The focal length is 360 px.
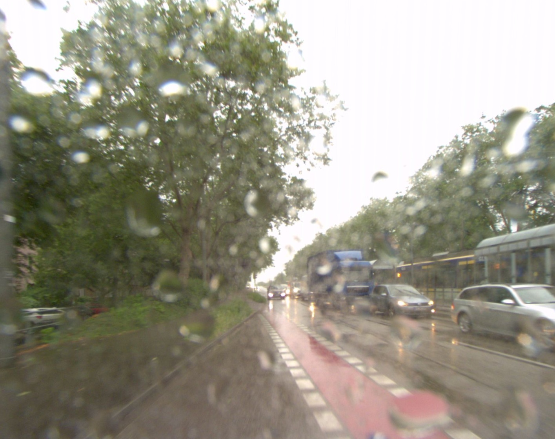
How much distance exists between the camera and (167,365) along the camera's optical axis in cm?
685

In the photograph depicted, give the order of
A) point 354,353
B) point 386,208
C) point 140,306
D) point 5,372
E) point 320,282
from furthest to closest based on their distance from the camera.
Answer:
1. point 386,208
2. point 320,282
3. point 140,306
4. point 354,353
5. point 5,372

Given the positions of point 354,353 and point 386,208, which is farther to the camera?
point 386,208

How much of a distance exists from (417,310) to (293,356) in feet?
26.8

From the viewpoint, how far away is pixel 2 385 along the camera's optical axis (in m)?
5.54

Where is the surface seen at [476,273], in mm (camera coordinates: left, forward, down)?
(-7798, 13970, 2150)

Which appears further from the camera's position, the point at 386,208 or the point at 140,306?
the point at 386,208

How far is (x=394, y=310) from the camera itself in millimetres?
14742

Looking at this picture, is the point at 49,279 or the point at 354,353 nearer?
the point at 354,353

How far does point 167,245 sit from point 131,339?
32.8 meters

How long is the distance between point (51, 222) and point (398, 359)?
2073 centimetres

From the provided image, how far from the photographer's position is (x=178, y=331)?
12091 millimetres

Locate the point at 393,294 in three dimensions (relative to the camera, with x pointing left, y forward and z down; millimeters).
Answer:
(-5757, 17456, 3730)

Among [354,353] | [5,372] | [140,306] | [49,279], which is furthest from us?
[49,279]

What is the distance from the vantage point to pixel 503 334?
27.1 ft

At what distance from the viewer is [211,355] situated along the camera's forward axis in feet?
27.1

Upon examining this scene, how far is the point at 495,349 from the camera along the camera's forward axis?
8.15m

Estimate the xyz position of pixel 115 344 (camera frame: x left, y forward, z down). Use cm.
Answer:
(521, 1081, 396)

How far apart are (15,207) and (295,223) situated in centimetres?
1997

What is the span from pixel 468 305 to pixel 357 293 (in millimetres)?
11519

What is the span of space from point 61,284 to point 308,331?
83.6 ft

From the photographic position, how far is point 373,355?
7.67 metres

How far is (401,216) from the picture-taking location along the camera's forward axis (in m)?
55.2
